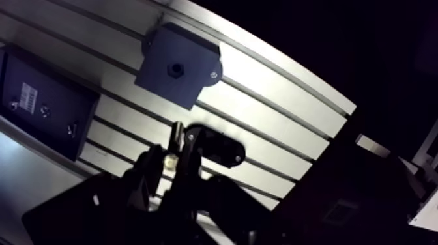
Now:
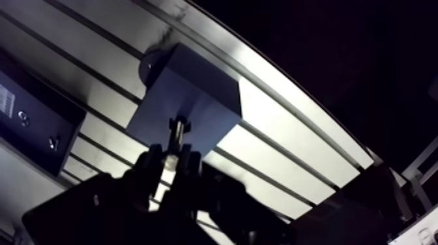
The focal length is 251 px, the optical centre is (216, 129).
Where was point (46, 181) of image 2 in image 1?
[63, 171]
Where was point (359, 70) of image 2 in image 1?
[349, 64]
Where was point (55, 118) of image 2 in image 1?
[73, 104]
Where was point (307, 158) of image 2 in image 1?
[292, 109]
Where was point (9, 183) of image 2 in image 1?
[28, 186]
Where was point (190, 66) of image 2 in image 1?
[179, 30]
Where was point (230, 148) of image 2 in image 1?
[223, 107]
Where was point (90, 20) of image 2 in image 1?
[101, 17]
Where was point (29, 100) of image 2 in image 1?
[50, 92]
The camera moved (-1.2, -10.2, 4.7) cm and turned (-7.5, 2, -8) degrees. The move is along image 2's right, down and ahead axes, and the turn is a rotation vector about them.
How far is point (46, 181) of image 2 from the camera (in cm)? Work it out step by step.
In image 1: (63, 171)
Lens distortion: too large to triangulate
Depth by eye: about 35.8 cm
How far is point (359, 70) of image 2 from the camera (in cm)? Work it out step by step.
In image 1: (349, 64)
Lens distortion: too large to triangulate
Depth by eye: about 118.3 cm
